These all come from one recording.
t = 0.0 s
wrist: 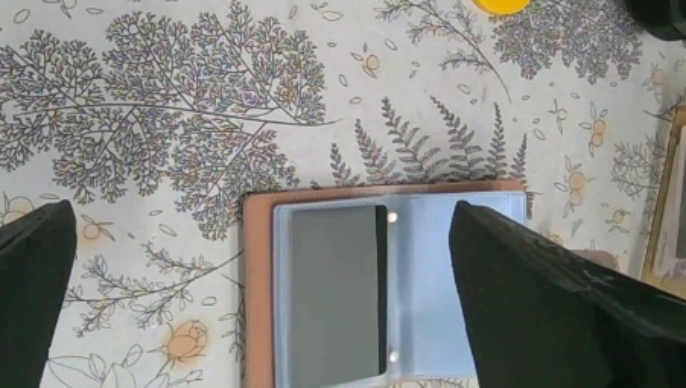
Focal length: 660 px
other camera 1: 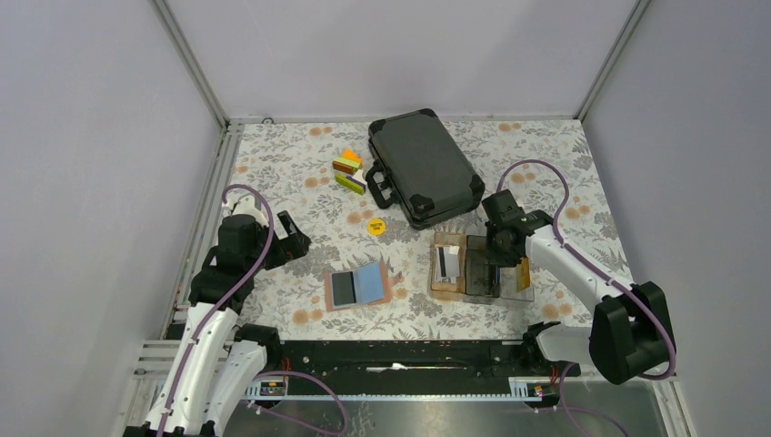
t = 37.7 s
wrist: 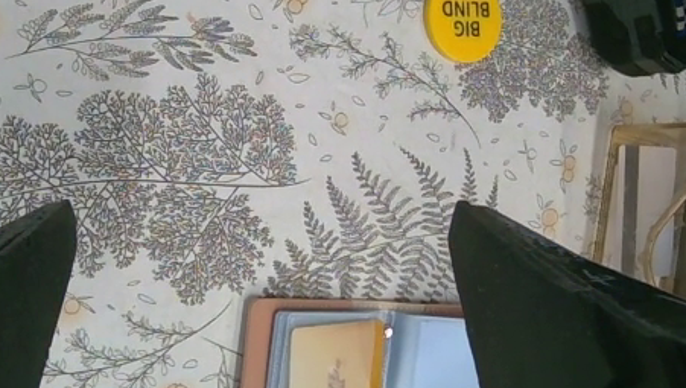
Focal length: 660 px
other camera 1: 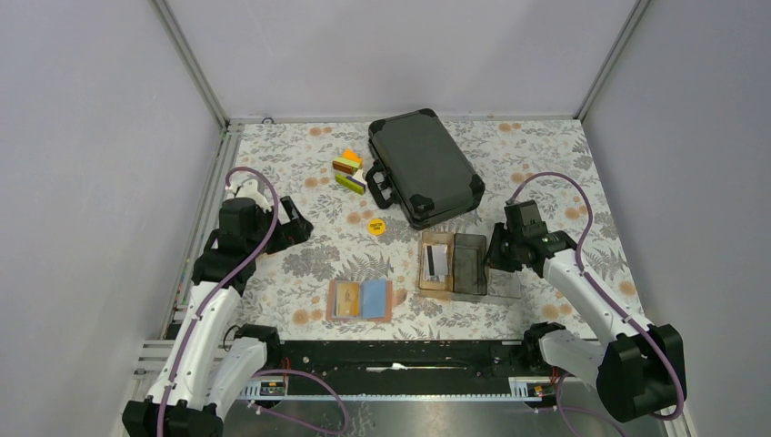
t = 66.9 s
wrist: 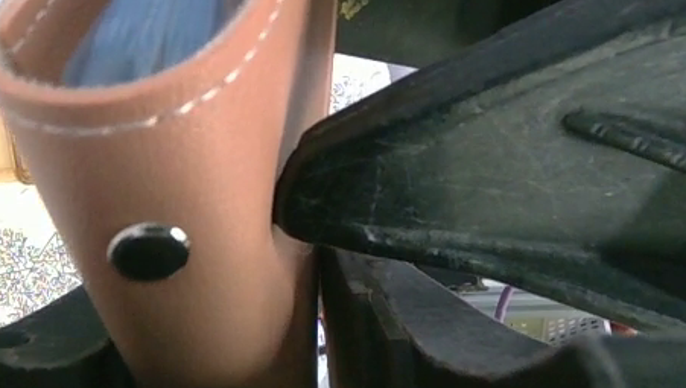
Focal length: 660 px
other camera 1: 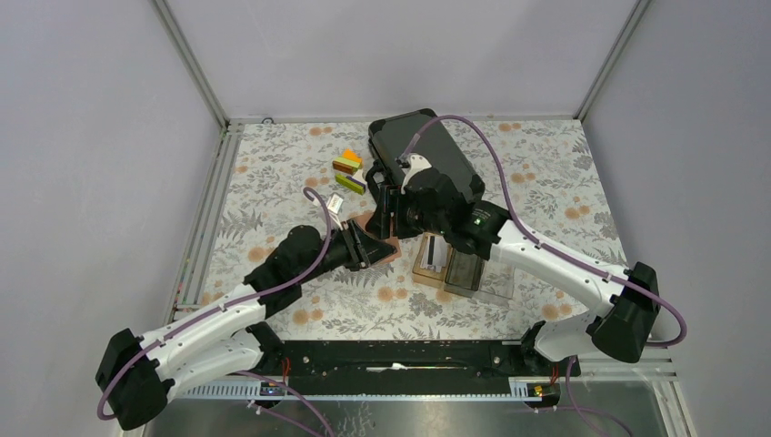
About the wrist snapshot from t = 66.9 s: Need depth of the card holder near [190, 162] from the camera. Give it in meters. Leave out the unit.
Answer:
0.051
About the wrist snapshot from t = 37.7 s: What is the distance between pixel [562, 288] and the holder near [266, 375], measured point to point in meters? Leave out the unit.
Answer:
0.243
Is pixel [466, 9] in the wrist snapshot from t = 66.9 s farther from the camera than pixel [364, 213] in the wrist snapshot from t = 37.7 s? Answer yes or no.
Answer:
no
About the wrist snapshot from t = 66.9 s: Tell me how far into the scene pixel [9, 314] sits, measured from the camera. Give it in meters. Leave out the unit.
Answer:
0.306
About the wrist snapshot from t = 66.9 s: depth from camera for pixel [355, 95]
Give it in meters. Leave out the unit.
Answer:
0.672
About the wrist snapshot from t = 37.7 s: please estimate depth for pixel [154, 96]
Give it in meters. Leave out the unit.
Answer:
0.290
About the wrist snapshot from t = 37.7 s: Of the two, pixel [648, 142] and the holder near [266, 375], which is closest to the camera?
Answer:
holder near [266, 375]
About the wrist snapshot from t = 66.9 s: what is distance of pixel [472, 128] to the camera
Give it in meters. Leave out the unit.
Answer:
0.073
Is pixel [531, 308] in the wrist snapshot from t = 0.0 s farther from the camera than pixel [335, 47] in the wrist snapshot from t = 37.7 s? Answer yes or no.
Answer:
no
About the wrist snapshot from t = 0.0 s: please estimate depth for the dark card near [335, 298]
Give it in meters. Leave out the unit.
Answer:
0.321
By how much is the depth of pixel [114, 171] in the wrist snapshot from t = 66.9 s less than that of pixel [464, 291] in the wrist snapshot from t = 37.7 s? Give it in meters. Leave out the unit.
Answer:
0.098
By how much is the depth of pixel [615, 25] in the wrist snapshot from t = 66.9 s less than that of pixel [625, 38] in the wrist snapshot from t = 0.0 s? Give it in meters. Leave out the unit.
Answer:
0.343
